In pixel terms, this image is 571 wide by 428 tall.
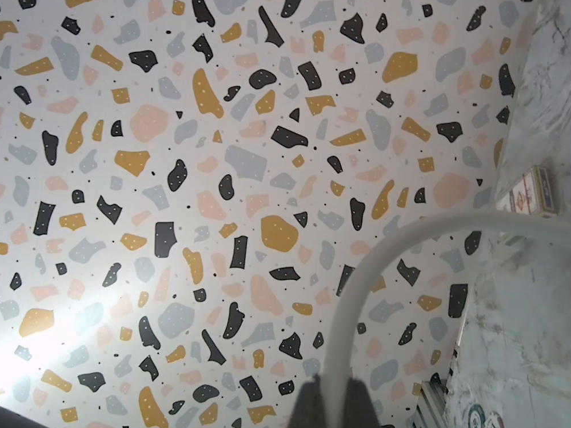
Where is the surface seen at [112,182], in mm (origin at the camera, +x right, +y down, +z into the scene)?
(-271, -50, 656)

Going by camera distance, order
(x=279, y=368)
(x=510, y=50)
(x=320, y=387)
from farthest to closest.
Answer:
(x=279, y=368), (x=510, y=50), (x=320, y=387)

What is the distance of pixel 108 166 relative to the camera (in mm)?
652

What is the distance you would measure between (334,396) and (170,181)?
59.9 cm

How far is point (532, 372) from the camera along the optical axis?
1.268ft

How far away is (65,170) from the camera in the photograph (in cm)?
66.0

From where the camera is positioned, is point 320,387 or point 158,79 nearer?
point 320,387

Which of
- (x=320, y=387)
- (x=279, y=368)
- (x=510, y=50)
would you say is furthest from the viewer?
(x=279, y=368)

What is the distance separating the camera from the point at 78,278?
0.69m

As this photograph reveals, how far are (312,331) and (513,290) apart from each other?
1.111 feet

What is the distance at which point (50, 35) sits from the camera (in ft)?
2.05

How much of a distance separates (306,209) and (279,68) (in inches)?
8.51

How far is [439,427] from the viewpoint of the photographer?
57.9 cm

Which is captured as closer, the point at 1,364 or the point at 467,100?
the point at 467,100

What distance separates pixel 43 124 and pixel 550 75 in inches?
29.00

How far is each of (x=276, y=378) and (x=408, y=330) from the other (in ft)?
0.79

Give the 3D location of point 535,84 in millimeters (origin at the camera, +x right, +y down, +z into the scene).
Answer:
(328, -157, 454)

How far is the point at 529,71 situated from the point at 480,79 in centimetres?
10.5

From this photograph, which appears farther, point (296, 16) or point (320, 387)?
point (296, 16)

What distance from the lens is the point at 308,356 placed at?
2.222 ft

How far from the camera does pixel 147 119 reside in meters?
0.63

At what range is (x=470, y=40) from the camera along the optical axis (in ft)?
1.86

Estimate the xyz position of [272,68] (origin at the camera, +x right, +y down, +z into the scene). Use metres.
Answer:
(-0.018, -0.217, 0.602)
